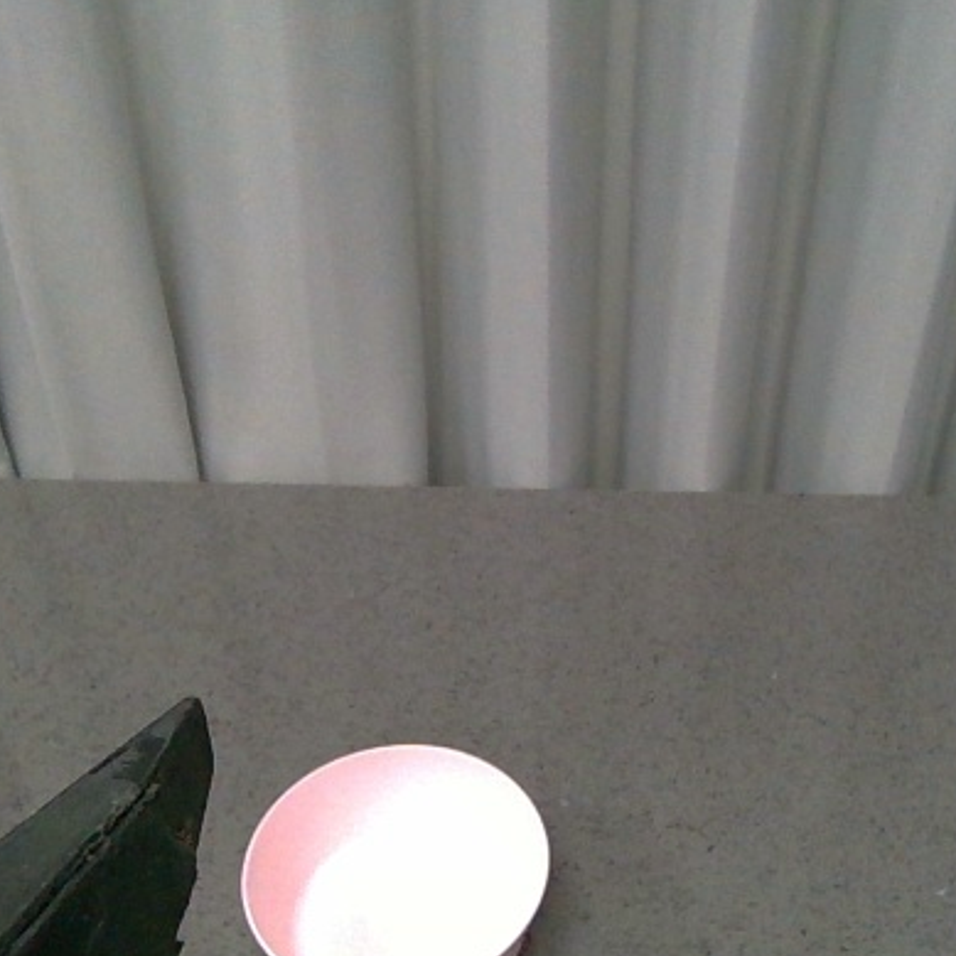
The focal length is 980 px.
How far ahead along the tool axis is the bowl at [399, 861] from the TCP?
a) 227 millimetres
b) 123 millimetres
a) 227 millimetres
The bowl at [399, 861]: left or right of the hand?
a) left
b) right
a) left
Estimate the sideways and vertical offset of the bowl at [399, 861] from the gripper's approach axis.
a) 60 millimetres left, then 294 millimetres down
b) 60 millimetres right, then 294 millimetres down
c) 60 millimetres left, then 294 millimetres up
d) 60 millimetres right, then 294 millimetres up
a) 60 millimetres left, then 294 millimetres down
